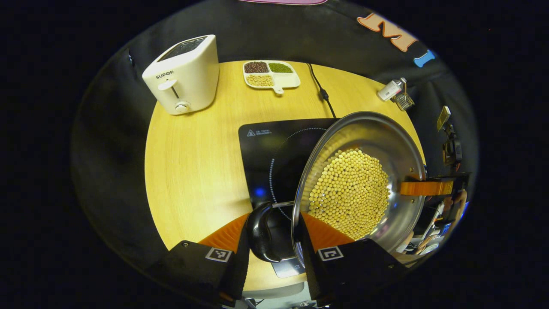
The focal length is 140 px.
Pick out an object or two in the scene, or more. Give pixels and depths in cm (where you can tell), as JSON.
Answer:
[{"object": "induction cooktop", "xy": [274, 149], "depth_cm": 21.7}, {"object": "pot", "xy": [360, 180], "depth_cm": 18.9}, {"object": "power cord", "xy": [321, 90]}, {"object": "table", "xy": [193, 162], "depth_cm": 21.7}, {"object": "toaster", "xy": [184, 75], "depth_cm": 13.5}, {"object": "bean tray", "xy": [270, 75], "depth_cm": 30.7}]

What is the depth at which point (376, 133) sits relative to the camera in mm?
168

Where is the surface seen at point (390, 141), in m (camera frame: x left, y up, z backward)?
(-0.194, 0.029, -0.168)

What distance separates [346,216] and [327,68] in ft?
1.84

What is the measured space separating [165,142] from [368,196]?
396mm

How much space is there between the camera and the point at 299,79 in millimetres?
328

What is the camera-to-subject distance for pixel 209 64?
0.17 meters

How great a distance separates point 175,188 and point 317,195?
23.8cm

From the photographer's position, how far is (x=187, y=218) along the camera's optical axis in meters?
0.18

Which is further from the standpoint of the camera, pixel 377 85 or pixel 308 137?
pixel 377 85

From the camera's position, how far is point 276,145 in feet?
0.72

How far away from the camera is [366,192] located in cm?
18.4

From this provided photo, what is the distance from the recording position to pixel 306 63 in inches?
15.28

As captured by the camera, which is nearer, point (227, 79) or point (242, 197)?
point (242, 197)

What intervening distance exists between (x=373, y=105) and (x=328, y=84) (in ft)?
0.69

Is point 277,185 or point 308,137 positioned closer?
point 277,185

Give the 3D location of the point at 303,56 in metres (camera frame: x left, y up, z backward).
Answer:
(-0.103, 0.397, -0.349)

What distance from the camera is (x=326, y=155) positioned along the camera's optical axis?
6.96 inches
